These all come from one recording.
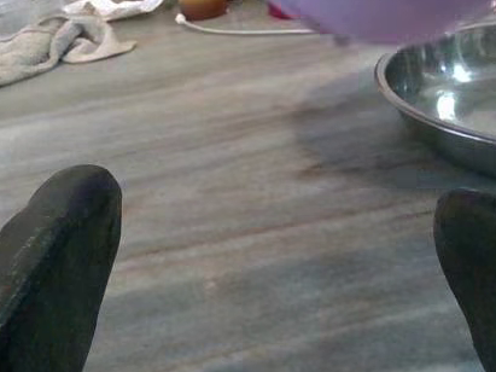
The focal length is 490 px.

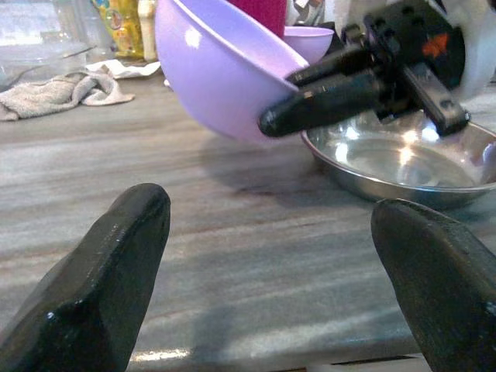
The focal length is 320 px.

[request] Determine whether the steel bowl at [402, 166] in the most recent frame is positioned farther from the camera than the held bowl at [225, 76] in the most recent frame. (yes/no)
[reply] yes
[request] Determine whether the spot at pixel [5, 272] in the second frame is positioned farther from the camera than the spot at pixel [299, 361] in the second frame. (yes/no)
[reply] yes
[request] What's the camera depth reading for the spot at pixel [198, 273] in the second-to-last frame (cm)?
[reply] 18.8
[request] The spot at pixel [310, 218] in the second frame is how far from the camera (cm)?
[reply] 20.4
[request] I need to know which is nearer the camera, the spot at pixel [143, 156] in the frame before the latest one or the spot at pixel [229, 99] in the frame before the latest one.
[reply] spot at pixel [143, 156] in the frame before the latest one
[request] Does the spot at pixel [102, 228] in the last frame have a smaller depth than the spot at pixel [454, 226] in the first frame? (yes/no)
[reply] yes
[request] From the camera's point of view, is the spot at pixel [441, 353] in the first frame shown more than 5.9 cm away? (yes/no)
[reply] yes
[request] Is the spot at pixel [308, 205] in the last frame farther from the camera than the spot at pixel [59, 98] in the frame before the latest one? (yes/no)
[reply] no
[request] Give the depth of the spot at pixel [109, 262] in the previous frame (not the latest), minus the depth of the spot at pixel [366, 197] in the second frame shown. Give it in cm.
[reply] -11.6
